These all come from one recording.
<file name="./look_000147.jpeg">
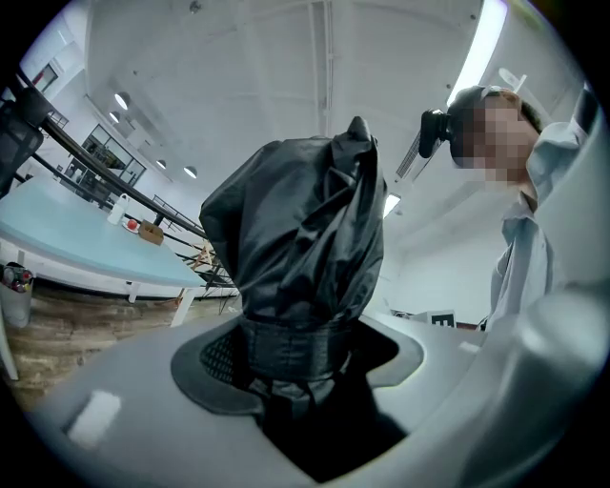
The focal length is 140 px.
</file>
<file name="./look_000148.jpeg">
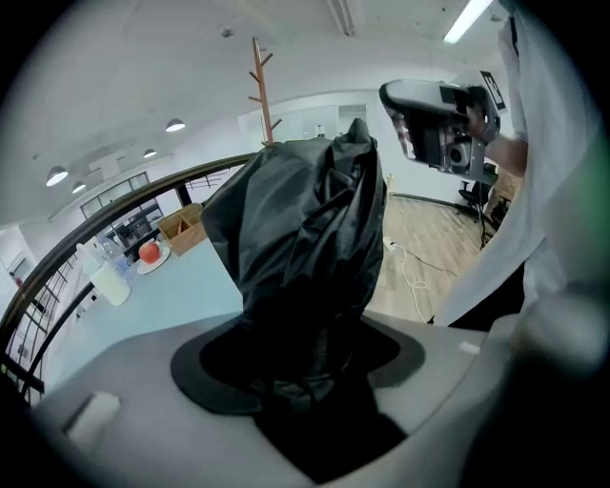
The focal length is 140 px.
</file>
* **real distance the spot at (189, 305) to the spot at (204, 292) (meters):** 0.05
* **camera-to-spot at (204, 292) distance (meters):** 0.31
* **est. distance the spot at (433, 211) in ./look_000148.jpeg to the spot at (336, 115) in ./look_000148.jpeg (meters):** 3.95
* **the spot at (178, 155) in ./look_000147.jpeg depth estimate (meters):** 4.41
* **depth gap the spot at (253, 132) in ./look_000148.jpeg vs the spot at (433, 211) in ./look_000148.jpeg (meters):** 1.58
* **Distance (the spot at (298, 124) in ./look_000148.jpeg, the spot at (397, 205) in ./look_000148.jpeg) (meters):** 4.13
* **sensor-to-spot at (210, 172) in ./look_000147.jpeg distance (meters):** 4.89
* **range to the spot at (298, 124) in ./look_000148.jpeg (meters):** 4.05
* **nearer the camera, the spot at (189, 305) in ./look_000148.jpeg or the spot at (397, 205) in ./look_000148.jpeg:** spot at (189, 305) in ./look_000148.jpeg
